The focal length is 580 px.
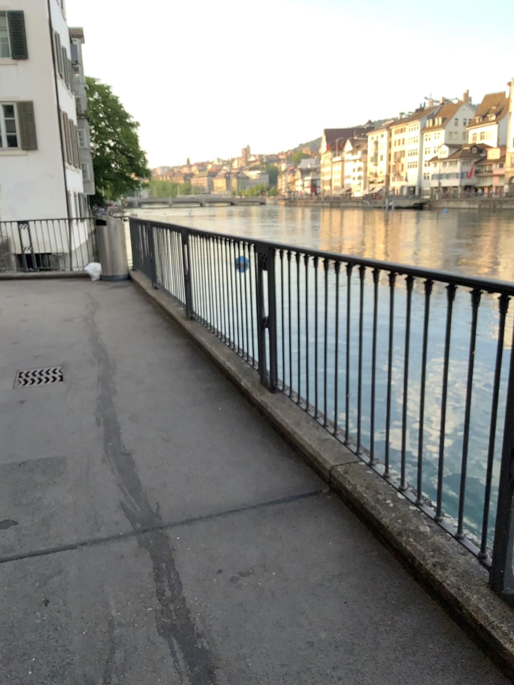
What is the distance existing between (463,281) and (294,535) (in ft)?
4.23

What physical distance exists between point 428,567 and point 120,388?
2.99 meters

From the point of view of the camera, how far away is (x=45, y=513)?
2.69 meters

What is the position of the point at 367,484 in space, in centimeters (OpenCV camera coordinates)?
(49, 65, 259)

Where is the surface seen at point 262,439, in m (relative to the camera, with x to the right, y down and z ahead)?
(0.03, 0.59, 3.46)

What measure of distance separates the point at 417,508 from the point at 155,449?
160 centimetres

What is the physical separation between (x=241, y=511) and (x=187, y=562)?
16.5 inches

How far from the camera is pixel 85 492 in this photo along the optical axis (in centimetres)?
287

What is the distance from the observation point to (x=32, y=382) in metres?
4.72

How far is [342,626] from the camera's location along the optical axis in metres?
1.95

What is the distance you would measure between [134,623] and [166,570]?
297 millimetres

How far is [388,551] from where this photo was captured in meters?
2.32

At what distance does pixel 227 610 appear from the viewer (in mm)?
2035

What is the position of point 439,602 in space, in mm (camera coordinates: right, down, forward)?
(639, 924, 2035)

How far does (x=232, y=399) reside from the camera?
4172mm

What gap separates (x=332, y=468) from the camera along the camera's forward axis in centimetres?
279

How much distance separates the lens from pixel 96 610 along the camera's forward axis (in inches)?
80.8
